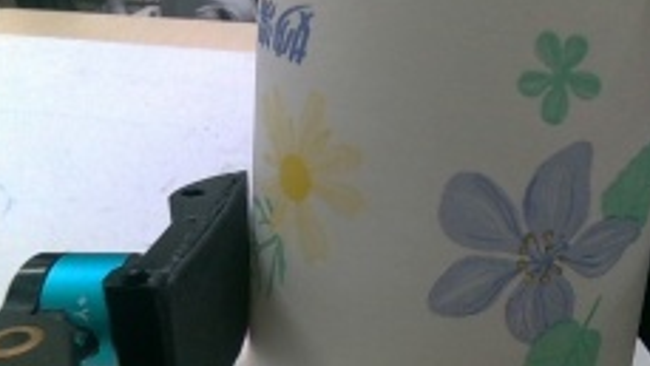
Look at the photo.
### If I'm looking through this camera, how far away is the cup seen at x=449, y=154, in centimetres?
6.5

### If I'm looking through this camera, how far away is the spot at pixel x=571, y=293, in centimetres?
7.0

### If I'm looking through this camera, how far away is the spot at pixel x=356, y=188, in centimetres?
7.0

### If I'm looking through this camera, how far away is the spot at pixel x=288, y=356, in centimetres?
8.4

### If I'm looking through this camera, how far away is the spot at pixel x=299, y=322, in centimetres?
8.1

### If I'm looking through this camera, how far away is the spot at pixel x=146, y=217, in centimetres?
29.7

